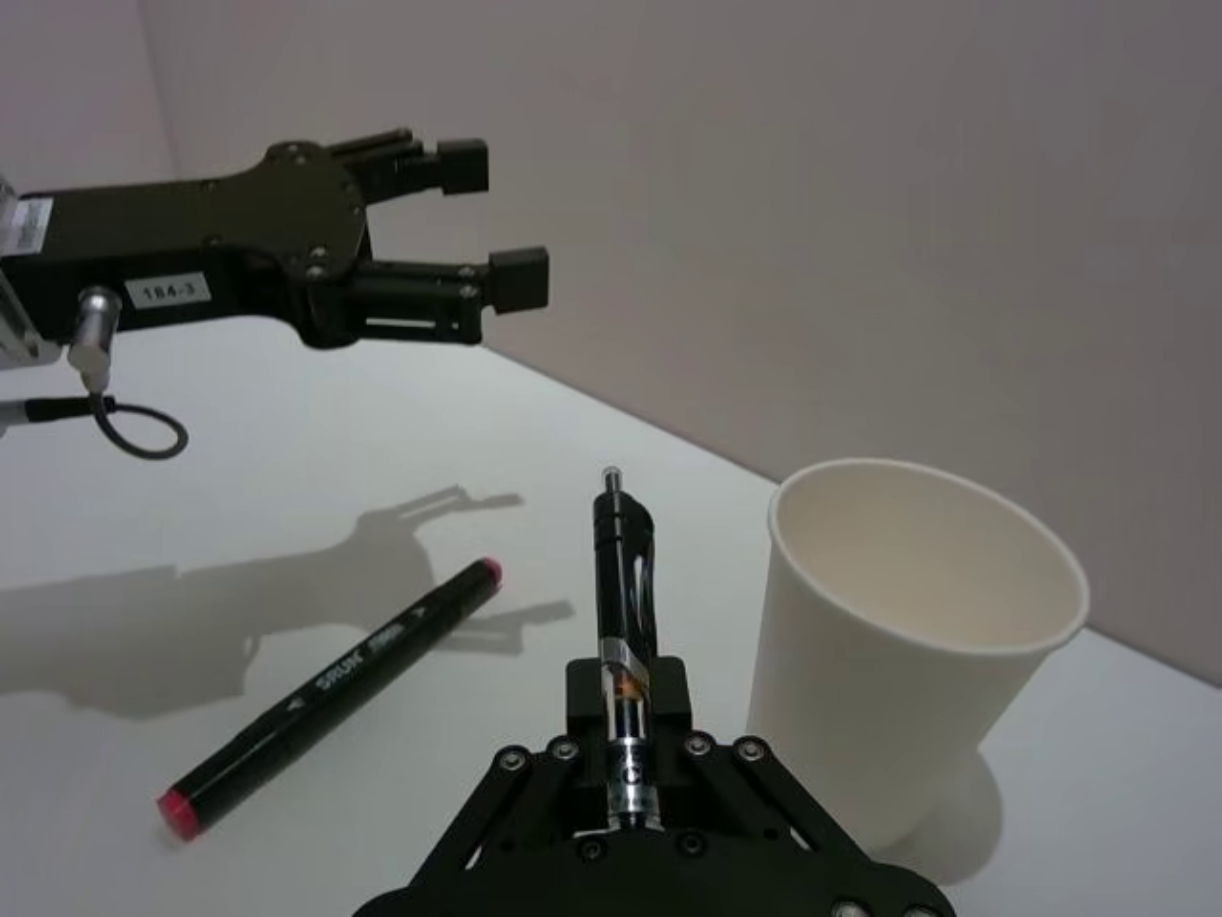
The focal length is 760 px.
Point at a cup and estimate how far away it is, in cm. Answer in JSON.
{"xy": [917, 660], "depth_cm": 18.4}
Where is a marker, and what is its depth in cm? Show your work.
Pixel: (327, 698)
Edges: (166, 826), (498, 565)
Span in the image = √((498 - 166)² + (826 - 565)²) = 422 px
True span ≈ 15.5 cm
Depth = focal length · true span / span in the image = 760 · 15.5 / 422 = 27.9 cm
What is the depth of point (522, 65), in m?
0.46
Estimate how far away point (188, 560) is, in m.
0.34
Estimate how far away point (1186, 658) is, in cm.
35.1
